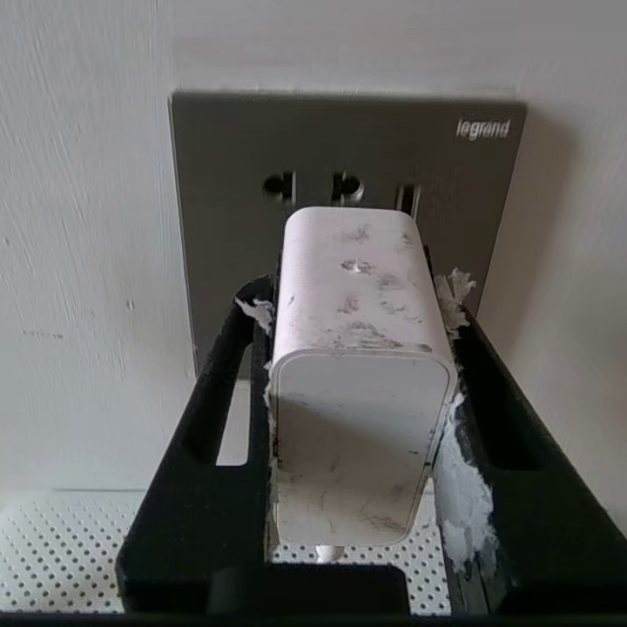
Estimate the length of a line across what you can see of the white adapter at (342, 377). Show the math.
True size ≈ 2.9 cm
Edges: (269, 372), (456, 385)
Apparent size = √((456 − 269)² + (385 − 372)²) = 187 px
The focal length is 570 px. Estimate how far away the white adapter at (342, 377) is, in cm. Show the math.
Distance = focal length × true size ÷ apparent size = 570 × 2.9 ÷ 187 = 8.8 cm
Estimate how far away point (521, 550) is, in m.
0.066
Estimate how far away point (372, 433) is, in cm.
9.3
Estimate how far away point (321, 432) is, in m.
0.093
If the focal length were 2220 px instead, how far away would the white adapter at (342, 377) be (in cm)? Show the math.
Distance = focal length × true size ÷ apparent size = 2220 × 2.9 ÷ 187 = 34.4 cm
